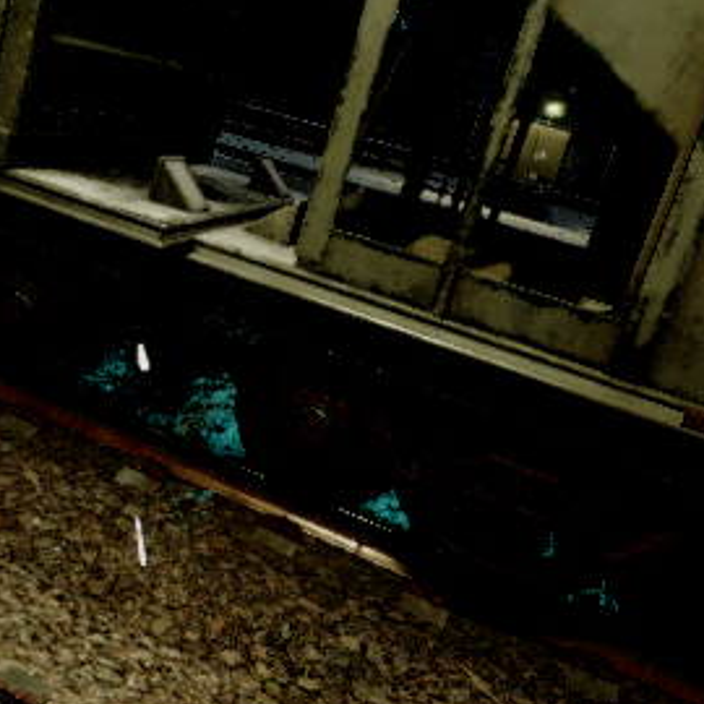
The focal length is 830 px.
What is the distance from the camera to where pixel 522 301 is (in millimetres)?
3779

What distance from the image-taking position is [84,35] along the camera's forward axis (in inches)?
174

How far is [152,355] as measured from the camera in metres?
6.44

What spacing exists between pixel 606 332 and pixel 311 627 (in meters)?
1.85

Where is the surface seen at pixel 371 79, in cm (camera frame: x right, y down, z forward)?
(7, -123, 367)

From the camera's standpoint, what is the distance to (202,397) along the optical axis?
599 cm

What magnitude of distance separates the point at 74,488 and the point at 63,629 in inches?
40.1

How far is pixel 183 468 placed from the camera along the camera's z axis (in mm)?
4724

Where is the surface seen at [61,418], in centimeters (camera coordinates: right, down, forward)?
(-175, 39, 481)

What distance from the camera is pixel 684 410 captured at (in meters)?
3.74

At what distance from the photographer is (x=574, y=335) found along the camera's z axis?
12.4 ft

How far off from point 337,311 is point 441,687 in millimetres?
1690

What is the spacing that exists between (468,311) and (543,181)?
2939 cm

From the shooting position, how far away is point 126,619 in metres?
3.66

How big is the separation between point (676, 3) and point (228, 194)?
307 centimetres

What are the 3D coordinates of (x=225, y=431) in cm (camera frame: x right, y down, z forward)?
(-88, 51, 558)

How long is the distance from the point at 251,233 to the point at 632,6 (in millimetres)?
2078

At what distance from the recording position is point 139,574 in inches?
154
